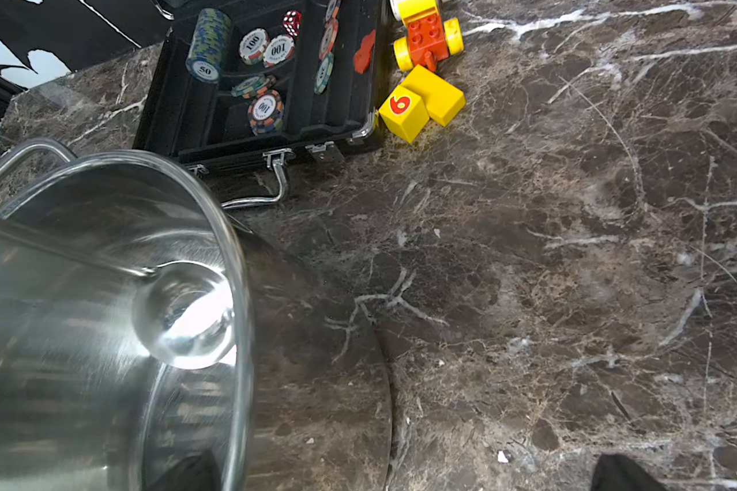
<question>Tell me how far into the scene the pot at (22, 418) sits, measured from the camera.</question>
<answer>Its depth is about 26.3 cm.</answer>
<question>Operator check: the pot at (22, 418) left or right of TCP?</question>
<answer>The pot at (22, 418)? left.</answer>
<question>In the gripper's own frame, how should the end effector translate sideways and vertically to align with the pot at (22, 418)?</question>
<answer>You'd move 25.7 cm to the left and 12.5 cm down.</answer>
